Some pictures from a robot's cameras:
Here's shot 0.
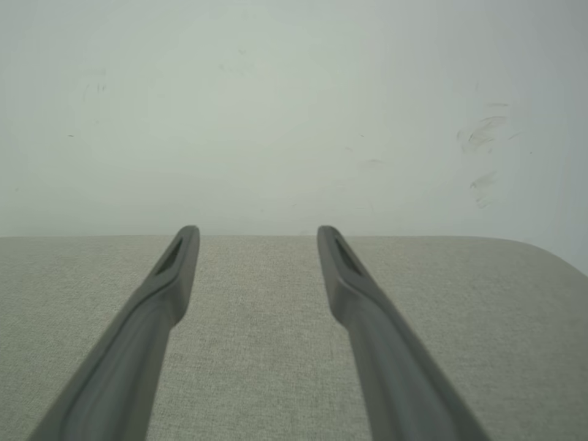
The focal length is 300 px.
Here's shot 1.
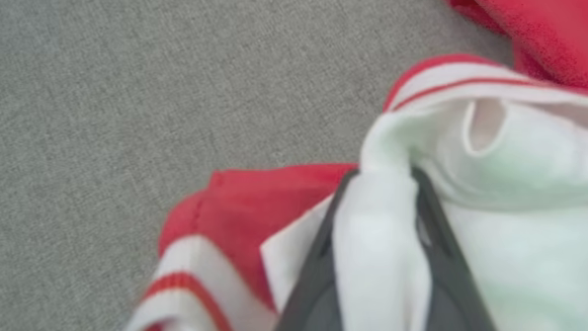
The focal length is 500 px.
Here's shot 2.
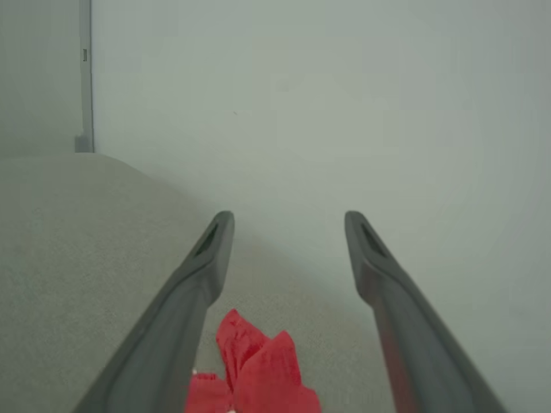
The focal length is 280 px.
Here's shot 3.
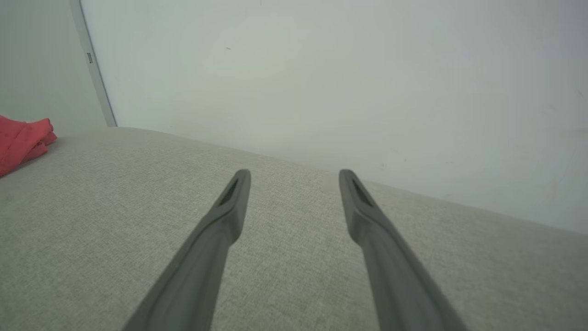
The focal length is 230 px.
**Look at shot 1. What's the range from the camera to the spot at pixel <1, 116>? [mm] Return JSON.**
{"result_mm": 214}

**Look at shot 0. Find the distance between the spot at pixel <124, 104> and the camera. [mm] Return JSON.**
{"result_mm": 578}

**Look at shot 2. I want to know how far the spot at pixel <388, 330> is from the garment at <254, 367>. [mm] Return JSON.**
{"result_mm": 237}

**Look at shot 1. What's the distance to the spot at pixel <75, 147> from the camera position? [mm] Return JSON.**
{"result_mm": 204}

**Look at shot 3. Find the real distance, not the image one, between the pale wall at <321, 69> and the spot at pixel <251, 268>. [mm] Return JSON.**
{"result_mm": 398}

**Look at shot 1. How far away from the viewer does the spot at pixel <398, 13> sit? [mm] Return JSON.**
{"result_mm": 206}

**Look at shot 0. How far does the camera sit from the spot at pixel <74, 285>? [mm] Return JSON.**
{"result_mm": 347}

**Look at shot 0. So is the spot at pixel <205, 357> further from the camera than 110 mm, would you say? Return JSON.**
{"result": true}

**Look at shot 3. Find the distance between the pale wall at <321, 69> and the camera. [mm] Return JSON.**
{"result_mm": 445}

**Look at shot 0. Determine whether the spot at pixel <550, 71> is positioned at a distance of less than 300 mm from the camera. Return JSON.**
{"result": false}

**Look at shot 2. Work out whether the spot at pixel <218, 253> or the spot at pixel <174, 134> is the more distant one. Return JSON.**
{"result": "spot at pixel <174, 134>"}

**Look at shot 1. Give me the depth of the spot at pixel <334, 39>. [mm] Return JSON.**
{"result_mm": 203}

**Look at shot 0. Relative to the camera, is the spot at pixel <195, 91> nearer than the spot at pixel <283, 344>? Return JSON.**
{"result": false}

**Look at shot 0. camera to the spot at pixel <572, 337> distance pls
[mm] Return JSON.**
{"result_mm": 288}

